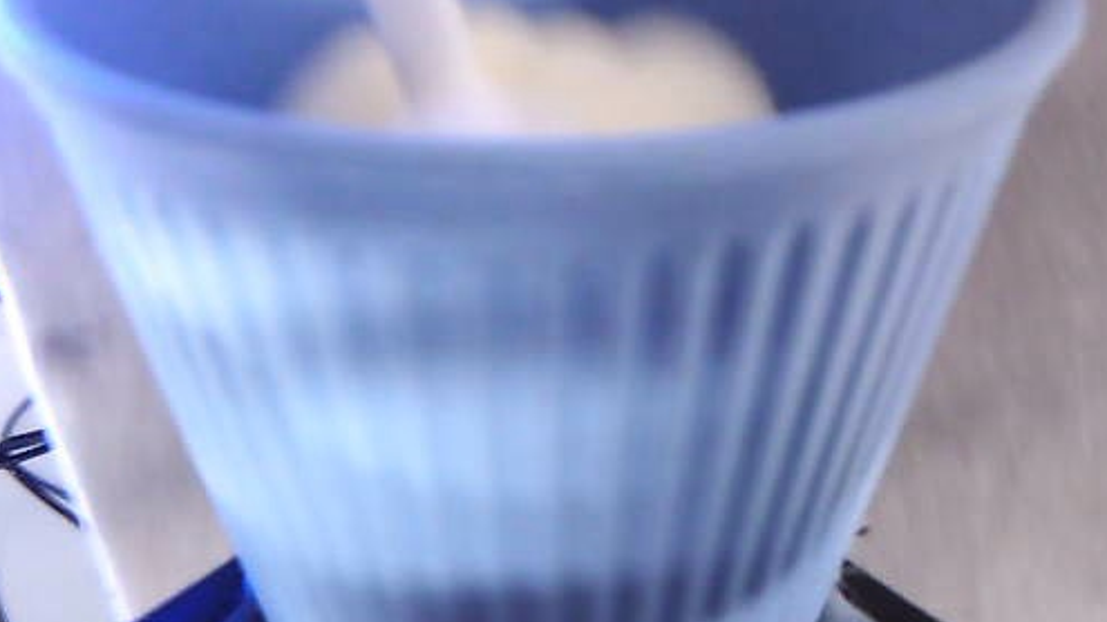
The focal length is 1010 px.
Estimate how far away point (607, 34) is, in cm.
12.1
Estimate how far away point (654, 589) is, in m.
0.081
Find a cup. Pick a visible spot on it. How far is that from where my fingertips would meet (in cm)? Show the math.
Where the fingertips would meet: pixel (544, 562), depth: about 13.4 cm
Cup: pixel (551, 417), depth: about 6.8 cm
Forward = object depth - fingertip depth = 6.8 - 13.4 = -6.6 cm
Right of the fingertips: about 0.1 cm
Down from the fingertips: about -2.3 cm
Straight-line distance = sqrt(forward^2 + right^2 + down^2) = sqrt((-6.6)^2 + 0.1^2 + (-2.3)^2) = 7.0 cm
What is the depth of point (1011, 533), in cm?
24.8
